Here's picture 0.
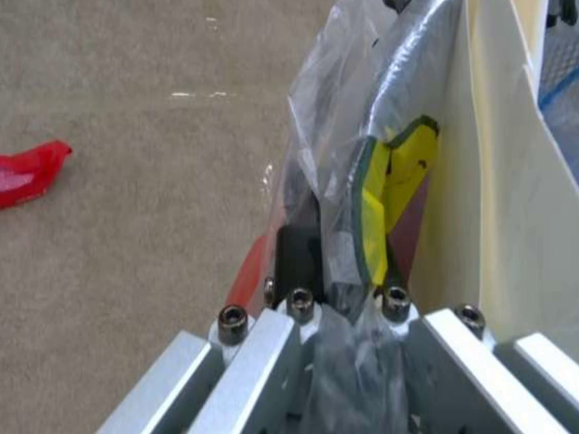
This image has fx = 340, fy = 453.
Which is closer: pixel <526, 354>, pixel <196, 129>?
pixel <526, 354>
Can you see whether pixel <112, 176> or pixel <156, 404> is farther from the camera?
pixel <112, 176>
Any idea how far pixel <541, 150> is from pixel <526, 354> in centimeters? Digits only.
6.4
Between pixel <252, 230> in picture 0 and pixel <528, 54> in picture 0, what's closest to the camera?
pixel <528, 54> in picture 0
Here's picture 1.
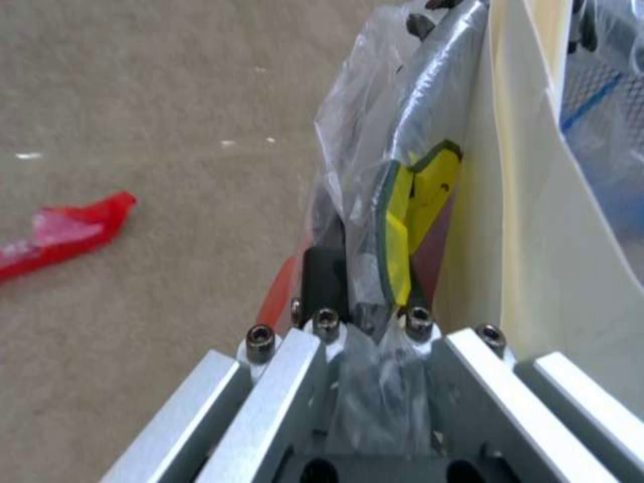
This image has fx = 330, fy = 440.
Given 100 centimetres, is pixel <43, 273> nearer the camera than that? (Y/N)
Y
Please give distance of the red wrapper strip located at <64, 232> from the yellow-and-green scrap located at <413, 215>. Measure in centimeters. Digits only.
50.1
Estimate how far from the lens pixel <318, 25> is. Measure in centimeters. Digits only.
94.6
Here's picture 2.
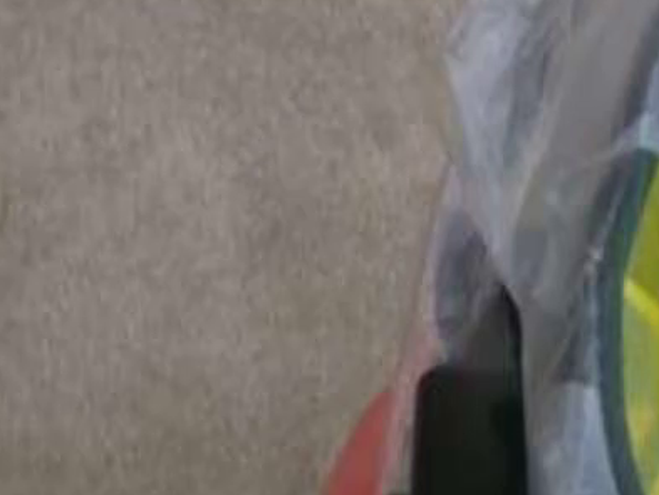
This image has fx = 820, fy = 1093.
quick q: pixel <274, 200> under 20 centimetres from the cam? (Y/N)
N
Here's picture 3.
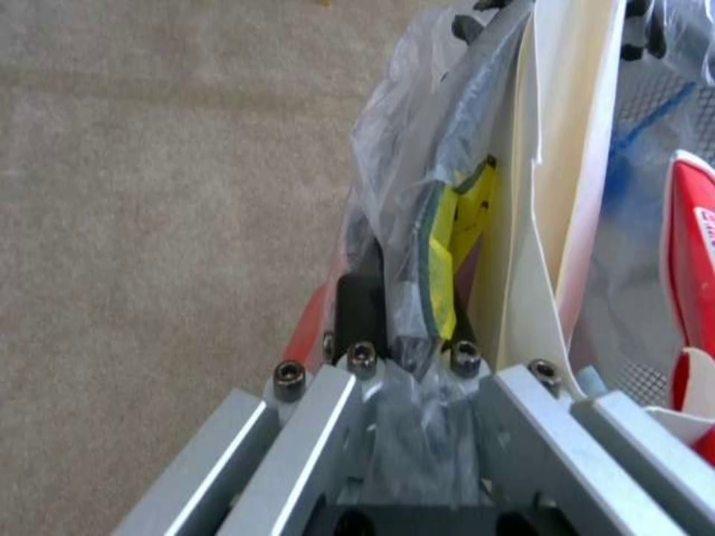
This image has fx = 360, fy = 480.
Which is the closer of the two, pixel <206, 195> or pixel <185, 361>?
pixel <185, 361>
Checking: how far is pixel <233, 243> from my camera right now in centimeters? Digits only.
51.6
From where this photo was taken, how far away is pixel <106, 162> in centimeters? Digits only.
50.8
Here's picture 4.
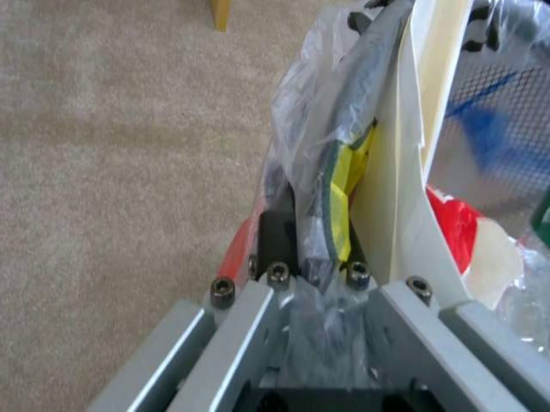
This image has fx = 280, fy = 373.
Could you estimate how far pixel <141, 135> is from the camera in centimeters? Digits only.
50.1
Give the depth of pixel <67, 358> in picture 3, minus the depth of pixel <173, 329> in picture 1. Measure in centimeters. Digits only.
-7.0
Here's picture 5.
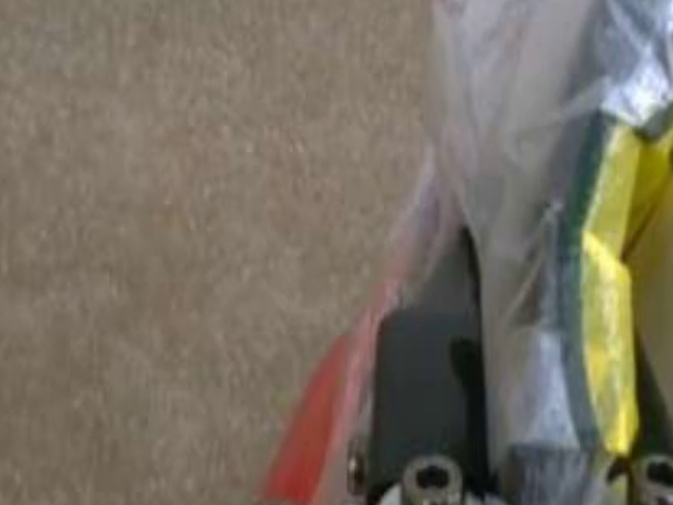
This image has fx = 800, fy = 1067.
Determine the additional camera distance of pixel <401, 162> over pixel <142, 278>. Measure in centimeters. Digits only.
9.8
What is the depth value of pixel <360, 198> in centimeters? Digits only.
62.5
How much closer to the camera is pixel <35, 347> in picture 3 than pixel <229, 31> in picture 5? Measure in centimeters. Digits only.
28.8
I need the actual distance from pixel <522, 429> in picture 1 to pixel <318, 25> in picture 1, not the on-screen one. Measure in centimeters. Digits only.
101.3
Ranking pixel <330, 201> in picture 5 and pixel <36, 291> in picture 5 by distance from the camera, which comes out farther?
pixel <330, 201> in picture 5
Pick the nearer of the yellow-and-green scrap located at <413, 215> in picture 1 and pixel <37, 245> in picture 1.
yellow-and-green scrap located at <413, 215> in picture 1
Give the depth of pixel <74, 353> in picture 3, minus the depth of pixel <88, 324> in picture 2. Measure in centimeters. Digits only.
-10.0
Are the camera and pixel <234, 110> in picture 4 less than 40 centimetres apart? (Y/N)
N
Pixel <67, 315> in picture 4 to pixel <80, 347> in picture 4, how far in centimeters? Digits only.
3.8
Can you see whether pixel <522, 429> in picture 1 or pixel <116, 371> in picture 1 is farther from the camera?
pixel <116, 371> in picture 1
